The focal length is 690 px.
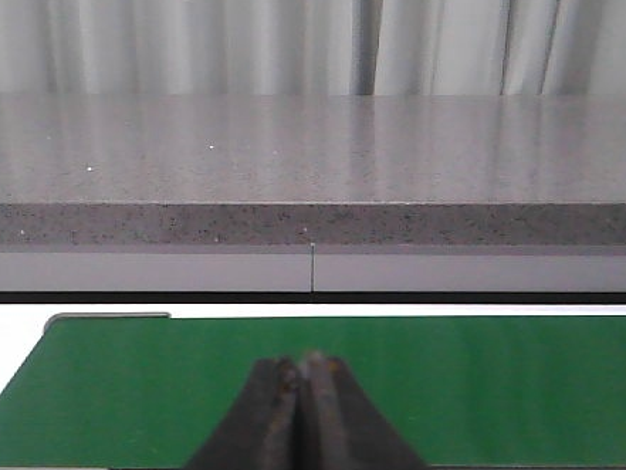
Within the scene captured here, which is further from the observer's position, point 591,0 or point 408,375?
point 591,0

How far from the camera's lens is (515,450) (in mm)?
321

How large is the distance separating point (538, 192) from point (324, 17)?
60.1 cm

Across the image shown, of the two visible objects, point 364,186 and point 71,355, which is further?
point 364,186

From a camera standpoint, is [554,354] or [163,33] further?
[163,33]

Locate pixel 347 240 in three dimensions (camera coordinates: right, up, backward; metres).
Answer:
(0.029, -0.005, -0.601)

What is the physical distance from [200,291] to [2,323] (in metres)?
0.17

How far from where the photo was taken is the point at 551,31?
1145mm

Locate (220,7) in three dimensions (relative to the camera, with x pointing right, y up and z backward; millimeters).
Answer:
(-135, 331, -1020)

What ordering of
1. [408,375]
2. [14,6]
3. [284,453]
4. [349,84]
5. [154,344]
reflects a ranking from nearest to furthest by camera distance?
[284,453], [408,375], [154,344], [14,6], [349,84]

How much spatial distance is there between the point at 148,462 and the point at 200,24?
32.59 inches

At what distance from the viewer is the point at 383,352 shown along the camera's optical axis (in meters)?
0.41

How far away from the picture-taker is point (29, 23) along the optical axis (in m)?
1.00

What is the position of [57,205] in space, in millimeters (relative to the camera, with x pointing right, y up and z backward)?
(-216, 25, -585)

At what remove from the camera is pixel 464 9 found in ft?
3.71

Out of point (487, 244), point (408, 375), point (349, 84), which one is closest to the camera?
point (408, 375)

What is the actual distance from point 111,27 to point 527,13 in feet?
2.13

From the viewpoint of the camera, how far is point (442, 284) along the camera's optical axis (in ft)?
2.05

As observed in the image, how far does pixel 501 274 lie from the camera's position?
62.2cm

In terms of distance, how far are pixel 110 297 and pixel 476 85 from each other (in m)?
0.77

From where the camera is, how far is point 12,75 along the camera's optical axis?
102.0 centimetres

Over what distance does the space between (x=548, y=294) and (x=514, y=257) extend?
5.1 centimetres

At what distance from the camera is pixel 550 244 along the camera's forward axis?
602mm
